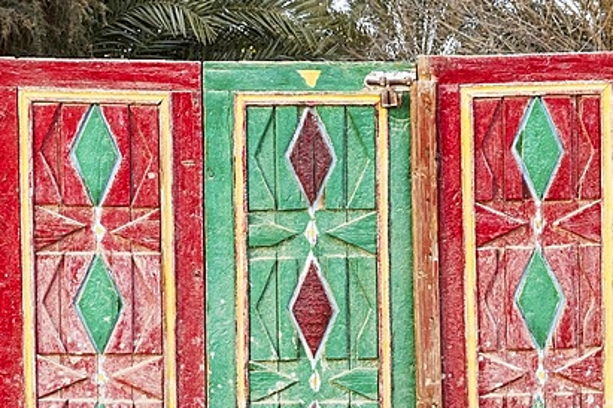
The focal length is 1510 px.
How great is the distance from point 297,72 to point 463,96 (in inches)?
23.4

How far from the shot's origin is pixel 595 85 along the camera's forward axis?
5.39 metres

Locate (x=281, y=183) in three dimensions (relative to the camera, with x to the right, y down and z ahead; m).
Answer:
(-0.09, -0.07, 5.41)

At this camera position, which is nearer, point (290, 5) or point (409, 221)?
point (409, 221)

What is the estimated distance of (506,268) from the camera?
5414 mm

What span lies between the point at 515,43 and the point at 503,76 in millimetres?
8983

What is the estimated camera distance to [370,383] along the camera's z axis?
213 inches

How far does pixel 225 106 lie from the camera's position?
5395 millimetres

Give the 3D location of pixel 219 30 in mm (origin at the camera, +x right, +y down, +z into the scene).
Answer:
(-790, -1588, 14053)

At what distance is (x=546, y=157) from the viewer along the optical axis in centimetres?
540

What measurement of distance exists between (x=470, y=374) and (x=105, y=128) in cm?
157

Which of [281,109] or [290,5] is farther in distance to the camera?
[290,5]

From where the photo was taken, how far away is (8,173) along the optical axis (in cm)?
541

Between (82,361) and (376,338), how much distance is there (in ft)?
3.47

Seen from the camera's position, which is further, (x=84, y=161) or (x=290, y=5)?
(x=290, y=5)

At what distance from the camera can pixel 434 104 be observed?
17.6ft

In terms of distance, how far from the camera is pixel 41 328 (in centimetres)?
542

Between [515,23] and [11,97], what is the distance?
927 cm

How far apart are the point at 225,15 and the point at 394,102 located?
29.0 ft

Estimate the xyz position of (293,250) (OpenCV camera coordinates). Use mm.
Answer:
(-48, 168, 5419)

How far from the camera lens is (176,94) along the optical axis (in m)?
5.40
